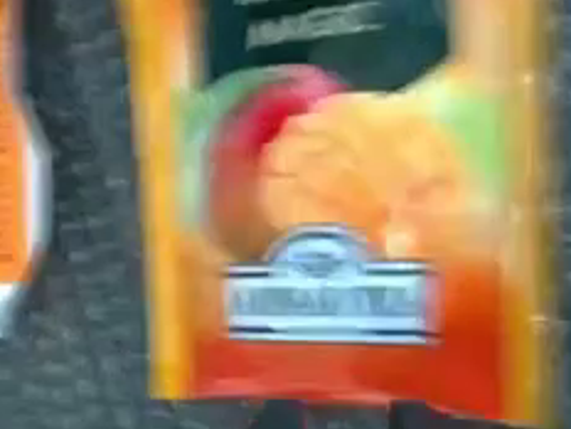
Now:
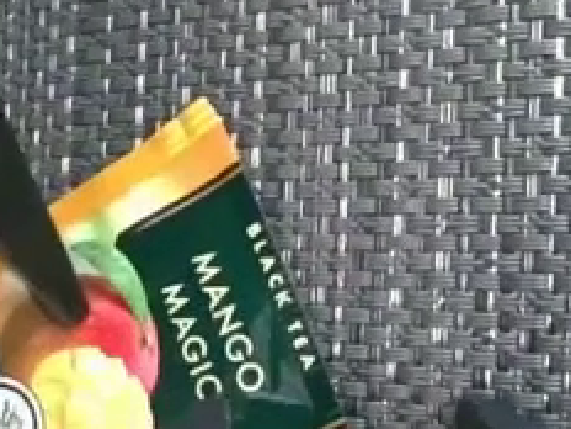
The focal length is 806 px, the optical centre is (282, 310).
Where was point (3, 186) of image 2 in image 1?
moved
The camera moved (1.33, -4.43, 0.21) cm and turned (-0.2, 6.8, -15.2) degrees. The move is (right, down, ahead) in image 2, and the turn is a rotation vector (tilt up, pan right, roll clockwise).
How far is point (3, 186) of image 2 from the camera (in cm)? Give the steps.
Same point in image 1: it moved, so can't triangulate
Depth ≈ 11.0 cm
